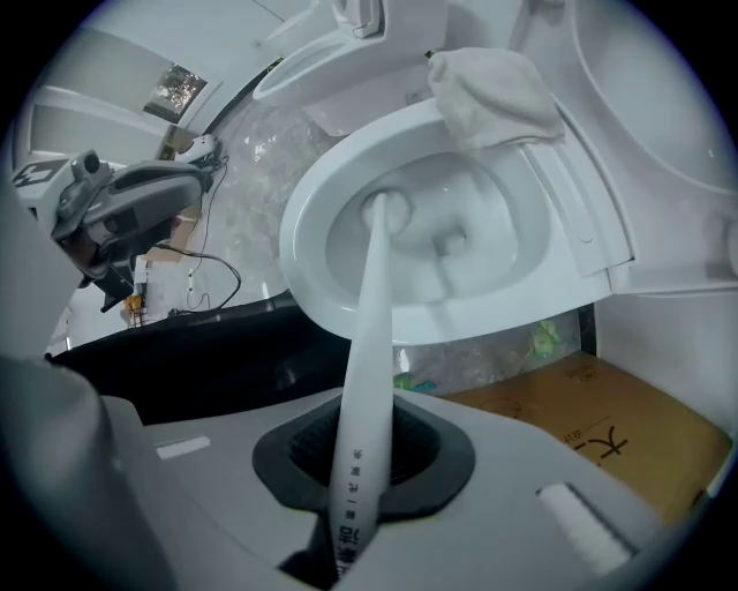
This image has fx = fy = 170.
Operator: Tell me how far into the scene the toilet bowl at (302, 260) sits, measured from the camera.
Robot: I'd estimate 26.4 centimeters.
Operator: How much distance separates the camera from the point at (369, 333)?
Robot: Estimated at 9.9 centimeters.
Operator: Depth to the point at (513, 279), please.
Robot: Maybe 17.9 centimeters.
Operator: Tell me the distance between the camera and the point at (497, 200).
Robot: I'd estimate 26.7 centimeters.
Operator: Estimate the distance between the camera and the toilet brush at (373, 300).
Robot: Depth: 11.2 centimeters.
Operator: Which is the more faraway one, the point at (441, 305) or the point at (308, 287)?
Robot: My answer is the point at (308, 287).
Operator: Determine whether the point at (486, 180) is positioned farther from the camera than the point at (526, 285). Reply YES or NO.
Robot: YES
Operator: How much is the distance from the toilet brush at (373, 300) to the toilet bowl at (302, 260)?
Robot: Roughly 19.7 centimeters.
